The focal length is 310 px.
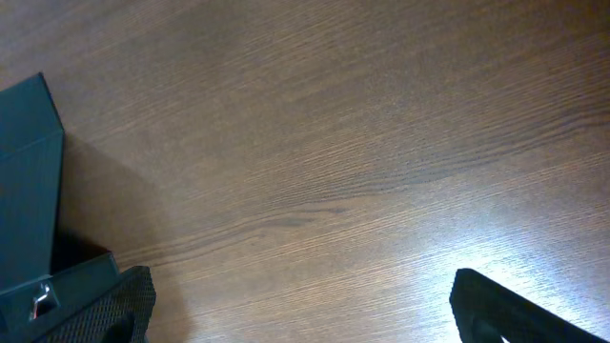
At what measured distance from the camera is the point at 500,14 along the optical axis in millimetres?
308

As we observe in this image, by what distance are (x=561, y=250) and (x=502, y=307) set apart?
33.3cm

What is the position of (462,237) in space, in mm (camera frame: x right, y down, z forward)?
(172, 72, 329)

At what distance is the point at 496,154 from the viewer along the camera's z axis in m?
0.318

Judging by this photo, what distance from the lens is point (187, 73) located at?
36.1cm

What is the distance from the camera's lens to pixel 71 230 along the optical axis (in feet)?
1.314

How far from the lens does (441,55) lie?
319 millimetres

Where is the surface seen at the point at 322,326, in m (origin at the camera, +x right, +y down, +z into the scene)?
(0.024, 0.182, 0.360)

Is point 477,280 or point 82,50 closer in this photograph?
point 477,280

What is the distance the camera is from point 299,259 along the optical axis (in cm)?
35.8

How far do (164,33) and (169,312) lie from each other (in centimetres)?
34.1

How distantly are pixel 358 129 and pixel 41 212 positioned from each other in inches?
14.57

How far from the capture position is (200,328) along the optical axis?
0.384 meters

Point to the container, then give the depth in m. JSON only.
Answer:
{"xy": [24, 191], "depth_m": 0.371}

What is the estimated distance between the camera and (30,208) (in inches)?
14.00

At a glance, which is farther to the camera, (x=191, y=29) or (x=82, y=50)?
(x=82, y=50)

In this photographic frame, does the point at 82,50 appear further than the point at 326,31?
Yes

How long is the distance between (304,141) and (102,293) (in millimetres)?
285
